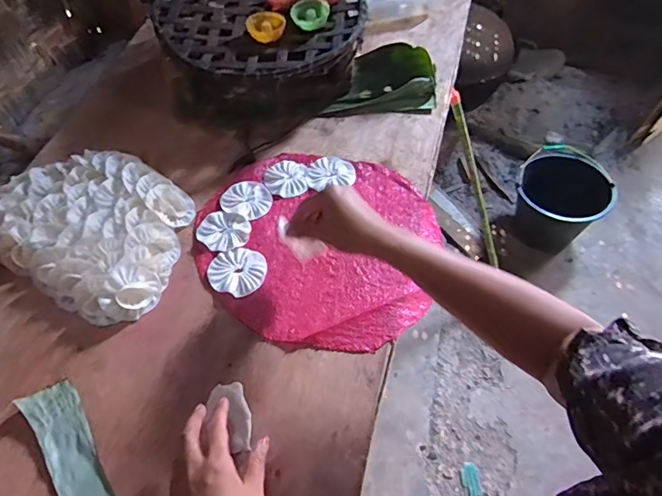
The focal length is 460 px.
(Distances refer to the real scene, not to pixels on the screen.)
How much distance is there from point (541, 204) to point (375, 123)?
3.350ft

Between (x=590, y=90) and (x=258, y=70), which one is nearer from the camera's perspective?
(x=258, y=70)

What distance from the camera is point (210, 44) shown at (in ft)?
2.48

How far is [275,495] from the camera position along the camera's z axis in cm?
50.1

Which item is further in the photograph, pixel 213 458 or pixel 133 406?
pixel 133 406

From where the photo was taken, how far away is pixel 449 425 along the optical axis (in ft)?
4.73

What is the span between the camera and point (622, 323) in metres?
0.39

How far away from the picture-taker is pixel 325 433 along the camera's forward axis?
1.759ft

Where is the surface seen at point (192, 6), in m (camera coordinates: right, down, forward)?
(-0.242, -0.419, 0.809)

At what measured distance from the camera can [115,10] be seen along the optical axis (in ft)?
3.47

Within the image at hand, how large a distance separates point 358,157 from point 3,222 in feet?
1.78

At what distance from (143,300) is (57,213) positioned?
0.19 m

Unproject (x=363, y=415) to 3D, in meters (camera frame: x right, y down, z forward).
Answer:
(0.039, 0.203, 0.551)

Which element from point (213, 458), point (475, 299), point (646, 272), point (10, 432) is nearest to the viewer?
point (213, 458)

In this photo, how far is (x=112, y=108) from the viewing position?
2.757 ft

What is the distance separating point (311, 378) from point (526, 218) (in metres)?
1.51

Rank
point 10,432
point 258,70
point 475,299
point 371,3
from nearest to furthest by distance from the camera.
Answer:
point 475,299 < point 10,432 < point 258,70 < point 371,3

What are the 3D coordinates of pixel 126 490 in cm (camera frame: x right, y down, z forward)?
(-22.7, 26.9, 50.0)

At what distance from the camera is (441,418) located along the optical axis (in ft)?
4.77

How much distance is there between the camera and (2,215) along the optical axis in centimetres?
66.5

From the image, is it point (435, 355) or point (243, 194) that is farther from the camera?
point (435, 355)

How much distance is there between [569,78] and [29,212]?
7.518ft

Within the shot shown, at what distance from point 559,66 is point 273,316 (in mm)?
2170
